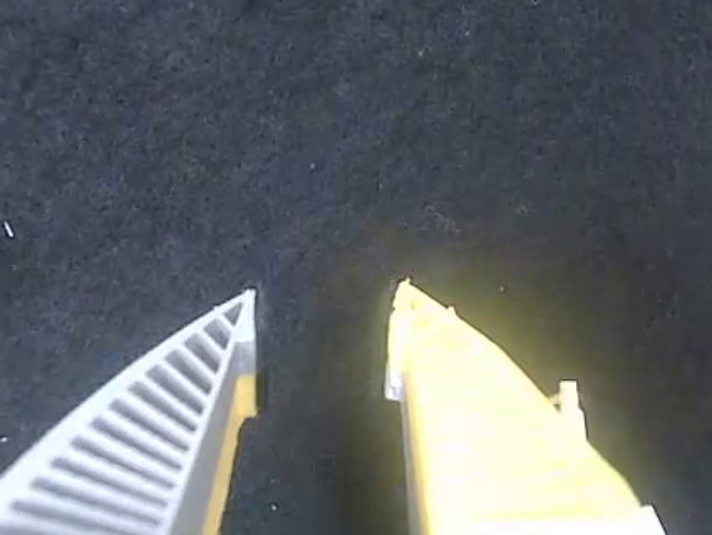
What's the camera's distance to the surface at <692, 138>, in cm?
19.1 cm or so.
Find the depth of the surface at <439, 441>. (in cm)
10.1 cm from the camera.
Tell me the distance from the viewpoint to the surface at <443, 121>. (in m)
It's 0.180 m away.
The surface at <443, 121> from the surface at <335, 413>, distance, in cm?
I'd say 7.2 cm.
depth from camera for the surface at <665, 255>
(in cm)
18.7 cm or so.
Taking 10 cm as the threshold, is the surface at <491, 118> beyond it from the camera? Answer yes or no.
yes
